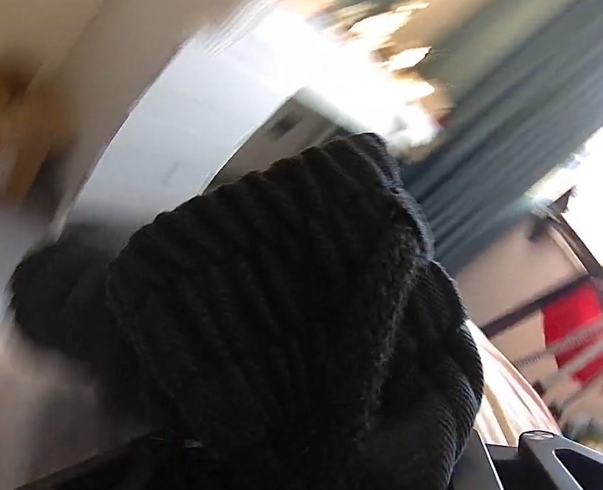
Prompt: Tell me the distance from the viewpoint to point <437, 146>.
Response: About 1863 millimeters from the camera.

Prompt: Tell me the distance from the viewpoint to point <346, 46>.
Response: About 1157 millimeters from the camera.

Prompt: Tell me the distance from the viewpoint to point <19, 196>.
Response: About 1068 millimeters from the camera.

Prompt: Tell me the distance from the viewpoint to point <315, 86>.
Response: About 1235 millimeters from the camera.

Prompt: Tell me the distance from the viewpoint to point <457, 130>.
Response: About 1827 millimeters from the camera.

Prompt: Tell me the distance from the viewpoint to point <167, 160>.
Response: About 1179 millimeters from the camera.

